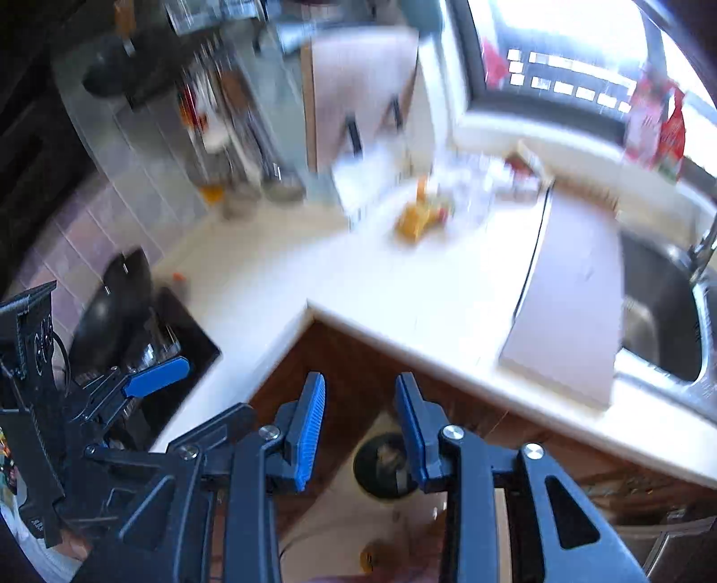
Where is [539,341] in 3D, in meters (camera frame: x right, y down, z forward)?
(0.225, 0.043, 0.287)

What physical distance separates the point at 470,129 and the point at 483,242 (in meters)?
0.36

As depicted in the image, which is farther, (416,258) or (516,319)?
(416,258)

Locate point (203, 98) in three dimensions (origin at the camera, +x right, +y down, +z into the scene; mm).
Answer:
(-326, -435, 376)

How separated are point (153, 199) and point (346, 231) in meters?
0.59

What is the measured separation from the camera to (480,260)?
404 millimetres

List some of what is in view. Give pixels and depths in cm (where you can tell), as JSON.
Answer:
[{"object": "black pan", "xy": [112, 314]}, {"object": "pale floor", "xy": [332, 529], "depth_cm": 77.4}, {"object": "dark stove", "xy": [188, 337], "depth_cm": 46.9}, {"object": "steel sink", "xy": [659, 314]}, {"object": "grey board", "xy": [569, 305], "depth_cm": 30.0}, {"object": "bin", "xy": [381, 467], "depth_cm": 86.6}]

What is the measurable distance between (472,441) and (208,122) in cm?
66.9

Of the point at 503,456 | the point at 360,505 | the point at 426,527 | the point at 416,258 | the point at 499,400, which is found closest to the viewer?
the point at 503,456

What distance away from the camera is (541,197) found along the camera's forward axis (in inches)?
18.36

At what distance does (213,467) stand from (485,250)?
17.92 inches

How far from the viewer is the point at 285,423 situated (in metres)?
0.09

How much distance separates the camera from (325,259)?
1.643 feet

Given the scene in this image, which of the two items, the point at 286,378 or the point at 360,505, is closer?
the point at 286,378

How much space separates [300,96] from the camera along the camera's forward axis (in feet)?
1.12

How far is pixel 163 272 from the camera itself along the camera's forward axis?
675 millimetres

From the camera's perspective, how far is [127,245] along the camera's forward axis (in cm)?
56.3

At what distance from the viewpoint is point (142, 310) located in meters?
0.39
